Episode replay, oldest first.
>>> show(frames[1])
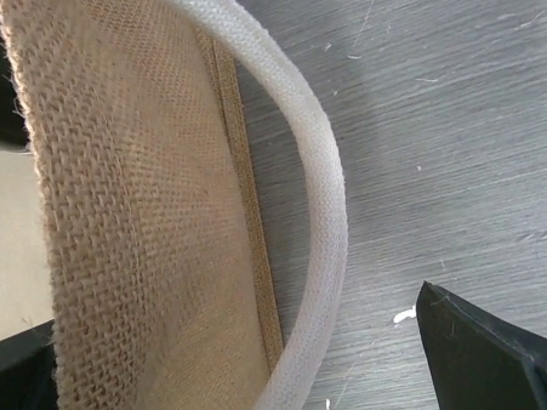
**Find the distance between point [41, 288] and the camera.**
308 millimetres.

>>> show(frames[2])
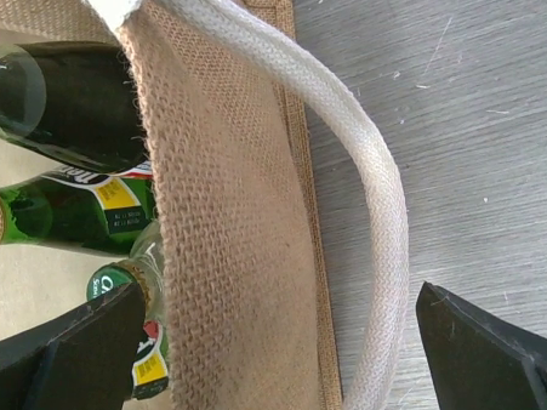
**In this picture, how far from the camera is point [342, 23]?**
316 millimetres.

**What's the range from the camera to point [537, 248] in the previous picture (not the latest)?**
283 millimetres.

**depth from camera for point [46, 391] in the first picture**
90 millimetres.

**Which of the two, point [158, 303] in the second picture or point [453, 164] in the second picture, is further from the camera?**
Point [453, 164] in the second picture.

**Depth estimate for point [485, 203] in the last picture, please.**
292 millimetres.

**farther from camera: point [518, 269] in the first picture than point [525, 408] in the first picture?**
Yep.

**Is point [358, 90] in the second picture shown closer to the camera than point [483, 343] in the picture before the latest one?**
Nope.

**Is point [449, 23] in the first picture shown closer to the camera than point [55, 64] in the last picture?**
Nope.

